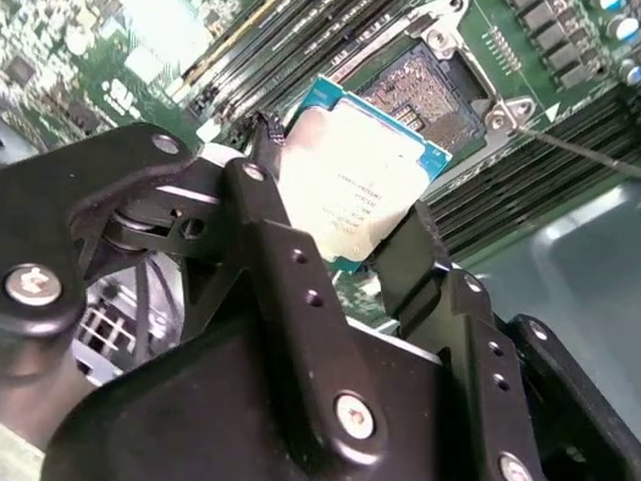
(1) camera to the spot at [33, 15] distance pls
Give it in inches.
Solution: Around 7.7 inches.
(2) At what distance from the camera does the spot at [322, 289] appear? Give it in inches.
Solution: Around 3.4 inches.
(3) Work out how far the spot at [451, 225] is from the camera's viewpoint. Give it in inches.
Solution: Around 9.8 inches.
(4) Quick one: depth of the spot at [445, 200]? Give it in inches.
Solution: Around 9.5 inches.
